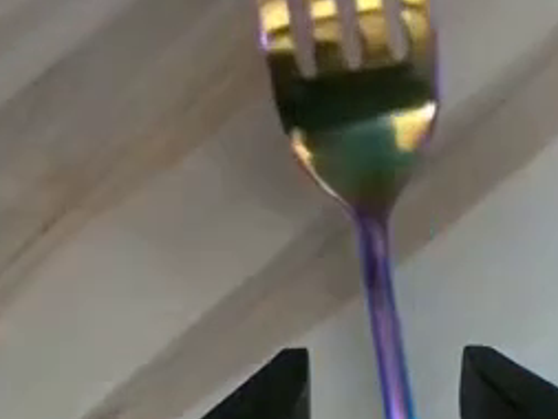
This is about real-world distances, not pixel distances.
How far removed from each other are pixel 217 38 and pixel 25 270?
57 mm

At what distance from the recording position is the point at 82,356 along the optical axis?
14.6cm

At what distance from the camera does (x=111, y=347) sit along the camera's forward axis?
14.7cm

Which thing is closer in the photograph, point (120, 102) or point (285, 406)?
point (285, 406)

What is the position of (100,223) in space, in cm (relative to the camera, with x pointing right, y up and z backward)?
(-3.4, -0.3, -13.9)

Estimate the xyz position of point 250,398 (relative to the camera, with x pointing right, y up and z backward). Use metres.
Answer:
(-0.003, -0.023, -0.085)

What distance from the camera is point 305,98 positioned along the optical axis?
12.1 centimetres

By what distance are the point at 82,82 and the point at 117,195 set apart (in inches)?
0.84

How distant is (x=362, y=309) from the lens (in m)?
0.151

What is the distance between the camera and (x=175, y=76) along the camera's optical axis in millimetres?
133

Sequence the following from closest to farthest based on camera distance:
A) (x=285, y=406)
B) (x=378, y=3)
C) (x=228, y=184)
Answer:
(x=285, y=406)
(x=378, y=3)
(x=228, y=184)

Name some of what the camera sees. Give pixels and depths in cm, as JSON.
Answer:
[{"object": "fork", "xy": [358, 115], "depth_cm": 12.1}]

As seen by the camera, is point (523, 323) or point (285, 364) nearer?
point (285, 364)

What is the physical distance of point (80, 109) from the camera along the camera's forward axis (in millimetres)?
133

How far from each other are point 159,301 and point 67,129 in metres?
0.038

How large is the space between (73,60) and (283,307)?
62mm

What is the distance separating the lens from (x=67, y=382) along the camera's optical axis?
148 millimetres

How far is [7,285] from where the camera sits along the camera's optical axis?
0.462 ft
